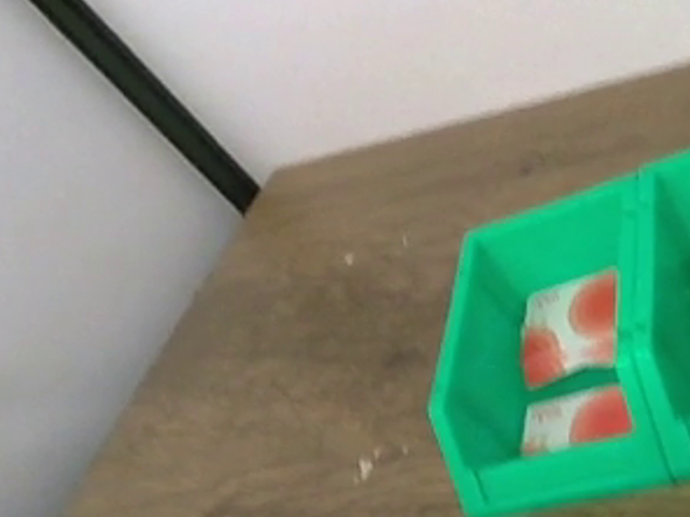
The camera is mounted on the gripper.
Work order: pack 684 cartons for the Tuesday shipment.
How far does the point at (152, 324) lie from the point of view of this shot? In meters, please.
1.001

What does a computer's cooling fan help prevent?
Overheating

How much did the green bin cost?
The photo can't tell that

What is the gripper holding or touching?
Can't tell; no gripper is visible

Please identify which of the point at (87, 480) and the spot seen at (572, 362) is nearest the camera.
spot seen at (572, 362)

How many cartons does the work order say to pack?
684 cartons

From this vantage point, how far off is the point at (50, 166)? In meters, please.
0.949

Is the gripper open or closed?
Can't tell; it's out of view

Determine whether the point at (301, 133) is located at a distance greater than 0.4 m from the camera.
Yes

